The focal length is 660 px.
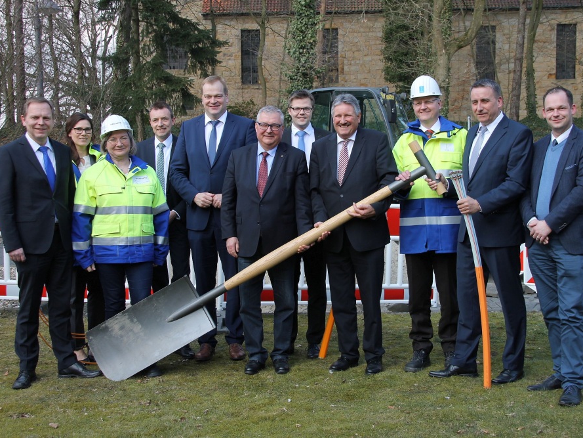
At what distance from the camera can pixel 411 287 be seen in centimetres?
517

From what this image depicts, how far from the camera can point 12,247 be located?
186 inches

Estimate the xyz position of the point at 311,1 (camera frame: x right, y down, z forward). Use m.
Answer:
(0.59, -6.47, 19.79)

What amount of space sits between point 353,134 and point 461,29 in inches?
1154

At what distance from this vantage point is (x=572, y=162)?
4.21 m

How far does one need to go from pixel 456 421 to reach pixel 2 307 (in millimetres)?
5696

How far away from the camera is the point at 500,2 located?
3203 centimetres

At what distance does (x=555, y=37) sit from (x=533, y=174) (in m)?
31.8

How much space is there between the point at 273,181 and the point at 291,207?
248mm

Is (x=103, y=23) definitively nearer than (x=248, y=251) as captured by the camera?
No

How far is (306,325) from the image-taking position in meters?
6.86

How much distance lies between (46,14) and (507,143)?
12.0 metres

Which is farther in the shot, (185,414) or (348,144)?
(348,144)

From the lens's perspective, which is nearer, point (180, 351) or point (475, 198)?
point (475, 198)

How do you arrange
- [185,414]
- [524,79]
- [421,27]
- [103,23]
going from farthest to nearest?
[524,79] > [421,27] > [103,23] > [185,414]

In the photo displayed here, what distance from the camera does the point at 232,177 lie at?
5225 mm

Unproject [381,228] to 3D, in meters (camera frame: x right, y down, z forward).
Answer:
(0.68, 0.07, 5.00)

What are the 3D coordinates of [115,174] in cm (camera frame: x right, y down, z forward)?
(-134, -34, 508)

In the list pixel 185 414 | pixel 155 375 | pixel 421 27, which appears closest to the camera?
pixel 185 414

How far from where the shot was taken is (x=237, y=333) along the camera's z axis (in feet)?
18.6

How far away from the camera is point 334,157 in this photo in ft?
16.6

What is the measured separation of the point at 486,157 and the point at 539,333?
2.39 metres

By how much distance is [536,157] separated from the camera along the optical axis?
447 centimetres
